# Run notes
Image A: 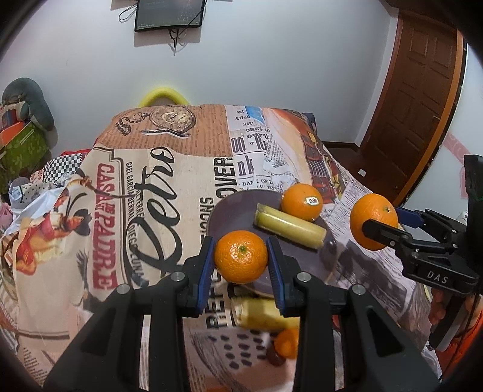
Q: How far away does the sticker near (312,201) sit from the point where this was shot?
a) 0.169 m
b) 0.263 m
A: b
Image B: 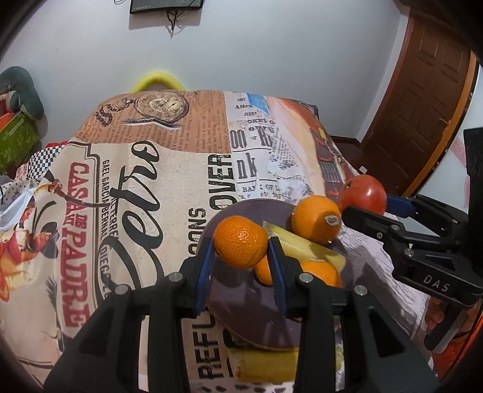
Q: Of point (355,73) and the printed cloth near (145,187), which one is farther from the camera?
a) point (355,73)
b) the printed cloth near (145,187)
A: a
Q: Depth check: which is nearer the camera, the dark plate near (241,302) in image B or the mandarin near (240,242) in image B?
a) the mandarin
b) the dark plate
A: a
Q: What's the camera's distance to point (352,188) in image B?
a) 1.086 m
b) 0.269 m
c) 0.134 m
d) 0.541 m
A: c
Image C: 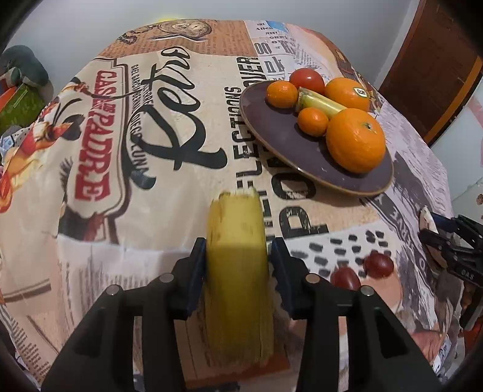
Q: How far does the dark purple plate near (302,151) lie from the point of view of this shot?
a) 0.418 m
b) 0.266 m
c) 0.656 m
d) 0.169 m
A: d
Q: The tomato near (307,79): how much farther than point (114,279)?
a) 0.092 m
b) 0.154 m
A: a
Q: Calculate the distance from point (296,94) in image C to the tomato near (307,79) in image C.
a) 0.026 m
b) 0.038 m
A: b
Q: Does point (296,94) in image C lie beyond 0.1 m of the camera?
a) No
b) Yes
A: b
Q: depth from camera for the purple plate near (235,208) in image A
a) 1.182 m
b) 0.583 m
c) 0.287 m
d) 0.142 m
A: c
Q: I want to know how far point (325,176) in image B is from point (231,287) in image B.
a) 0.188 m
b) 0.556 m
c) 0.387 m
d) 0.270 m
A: d
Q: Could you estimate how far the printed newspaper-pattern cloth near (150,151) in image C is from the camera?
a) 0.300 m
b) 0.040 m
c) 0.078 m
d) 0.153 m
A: d
